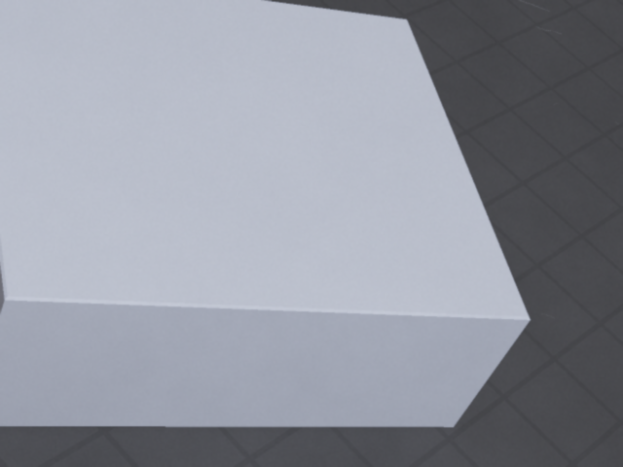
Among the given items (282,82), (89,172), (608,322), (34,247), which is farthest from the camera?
(608,322)

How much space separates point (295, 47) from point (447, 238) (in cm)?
10.6

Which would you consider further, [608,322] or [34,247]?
[608,322]

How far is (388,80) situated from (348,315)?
131mm

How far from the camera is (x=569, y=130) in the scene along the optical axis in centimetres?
70.8

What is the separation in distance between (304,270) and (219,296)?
0.035m

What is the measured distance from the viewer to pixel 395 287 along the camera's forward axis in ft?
1.592

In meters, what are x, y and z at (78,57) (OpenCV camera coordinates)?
(-0.085, -0.064, 0.509)

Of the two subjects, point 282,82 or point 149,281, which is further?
point 282,82

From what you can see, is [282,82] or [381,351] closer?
[381,351]

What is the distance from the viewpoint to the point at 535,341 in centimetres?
59.5

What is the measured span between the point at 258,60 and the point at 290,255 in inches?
3.97

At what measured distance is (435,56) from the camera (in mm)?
711

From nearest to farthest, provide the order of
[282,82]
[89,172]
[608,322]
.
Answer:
[89,172] → [282,82] → [608,322]

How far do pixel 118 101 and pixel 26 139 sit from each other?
0.042 metres

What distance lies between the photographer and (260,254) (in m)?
0.473

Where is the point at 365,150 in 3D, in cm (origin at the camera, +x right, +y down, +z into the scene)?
(2.0, -3.2, 53.0)

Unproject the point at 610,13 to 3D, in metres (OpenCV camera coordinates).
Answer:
(0.171, -0.126, 0.801)

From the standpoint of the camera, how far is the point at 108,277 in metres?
0.443

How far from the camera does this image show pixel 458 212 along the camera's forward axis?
52.4 cm

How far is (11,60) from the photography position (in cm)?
49.5

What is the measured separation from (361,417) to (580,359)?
0.399 ft

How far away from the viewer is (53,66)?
501mm
